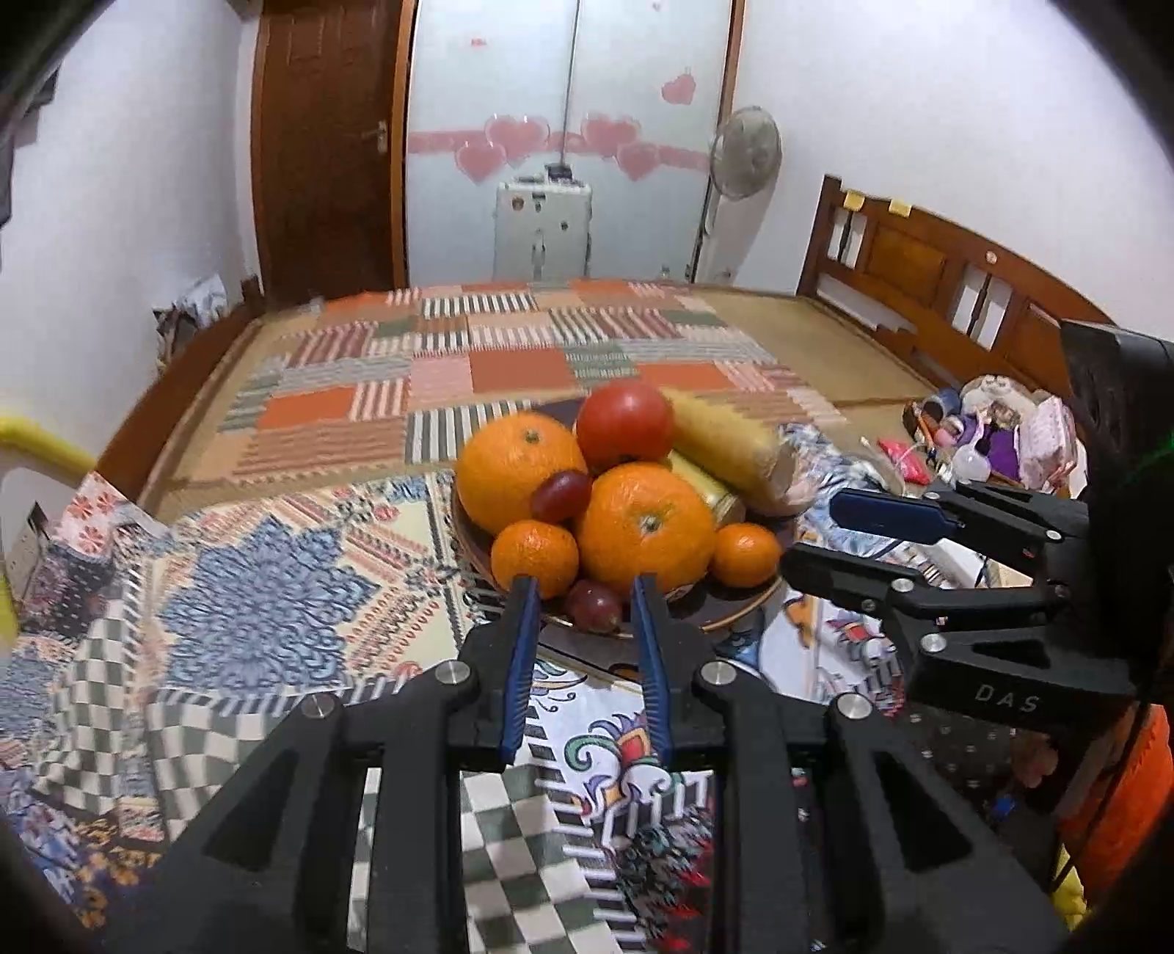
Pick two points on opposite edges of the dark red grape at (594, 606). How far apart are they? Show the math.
Actual span ≈ 2.1 cm
Opposite edges: (586, 632), (602, 584)
Apparent span = √((602 - 586)² + (632 - 584)²) = 51 px
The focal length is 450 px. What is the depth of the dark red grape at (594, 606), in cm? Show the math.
Distance = focal length · actual span / apparent span = 450 · 2.1 / 51 = 18.5 cm
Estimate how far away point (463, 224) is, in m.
1.738
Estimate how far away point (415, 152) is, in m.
1.459
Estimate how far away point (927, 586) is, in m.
0.108
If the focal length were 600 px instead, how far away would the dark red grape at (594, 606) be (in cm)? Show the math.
Distance = focal length · actual span / apparent span = 600 · 2.1 / 51 = 24.7 cm
